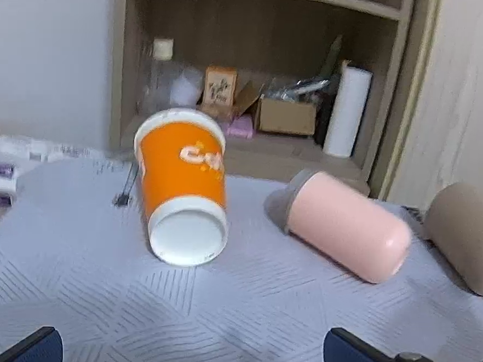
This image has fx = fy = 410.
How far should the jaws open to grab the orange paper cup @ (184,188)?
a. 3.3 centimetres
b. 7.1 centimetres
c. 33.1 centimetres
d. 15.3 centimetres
b.

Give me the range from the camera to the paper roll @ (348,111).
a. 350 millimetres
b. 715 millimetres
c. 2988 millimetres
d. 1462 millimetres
b.

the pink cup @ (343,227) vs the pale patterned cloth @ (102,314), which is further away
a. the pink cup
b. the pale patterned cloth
a.

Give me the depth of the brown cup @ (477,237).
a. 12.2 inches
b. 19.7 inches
a.

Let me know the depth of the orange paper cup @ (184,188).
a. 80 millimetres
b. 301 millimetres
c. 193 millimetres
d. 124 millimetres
b.

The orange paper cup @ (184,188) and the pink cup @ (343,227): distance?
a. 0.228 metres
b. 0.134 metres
b.

